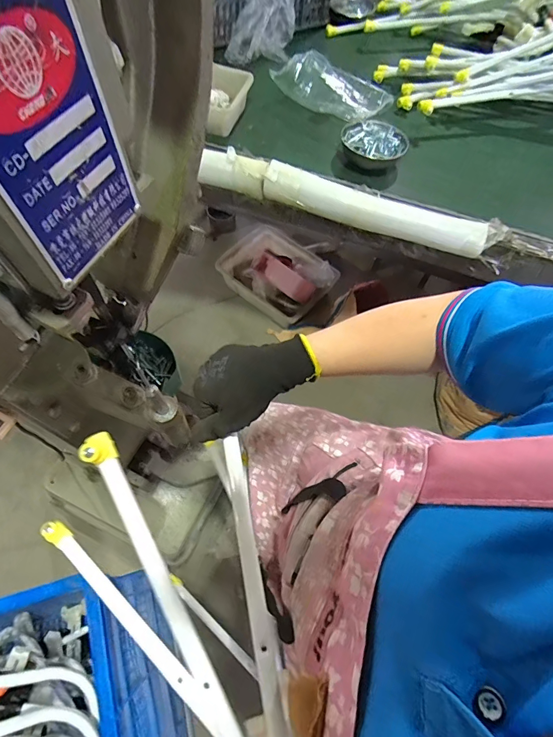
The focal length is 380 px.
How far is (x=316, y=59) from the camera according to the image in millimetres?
929

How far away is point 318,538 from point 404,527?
185mm

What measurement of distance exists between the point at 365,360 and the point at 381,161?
677mm

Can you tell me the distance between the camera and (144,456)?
1162 millimetres

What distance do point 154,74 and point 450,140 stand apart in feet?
3.410

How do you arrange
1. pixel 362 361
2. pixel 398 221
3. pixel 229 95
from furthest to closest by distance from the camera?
pixel 229 95 → pixel 398 221 → pixel 362 361

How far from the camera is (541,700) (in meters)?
0.143

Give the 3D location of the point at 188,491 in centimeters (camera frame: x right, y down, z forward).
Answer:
(-29.2, 40.6, 124.5)

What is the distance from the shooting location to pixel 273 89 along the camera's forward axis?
0.935 m

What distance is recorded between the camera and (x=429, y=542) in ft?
0.620

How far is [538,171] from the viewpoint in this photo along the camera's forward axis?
95.9 centimetres

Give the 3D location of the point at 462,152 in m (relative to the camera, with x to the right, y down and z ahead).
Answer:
(0.487, -0.565, 0.985)

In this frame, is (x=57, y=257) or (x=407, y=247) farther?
(x=407, y=247)

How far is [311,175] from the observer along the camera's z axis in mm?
823

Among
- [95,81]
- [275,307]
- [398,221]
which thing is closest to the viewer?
[95,81]

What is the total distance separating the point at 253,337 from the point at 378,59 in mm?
1090

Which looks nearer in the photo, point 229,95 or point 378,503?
point 378,503

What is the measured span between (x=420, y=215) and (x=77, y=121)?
78.4cm

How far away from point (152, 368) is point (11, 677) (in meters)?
0.519

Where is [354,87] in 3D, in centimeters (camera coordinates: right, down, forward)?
(19.5, -70.1, 93.9)

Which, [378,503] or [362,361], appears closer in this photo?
[378,503]

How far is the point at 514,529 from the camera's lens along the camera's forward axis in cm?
17.0

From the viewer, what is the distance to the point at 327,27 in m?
1.151
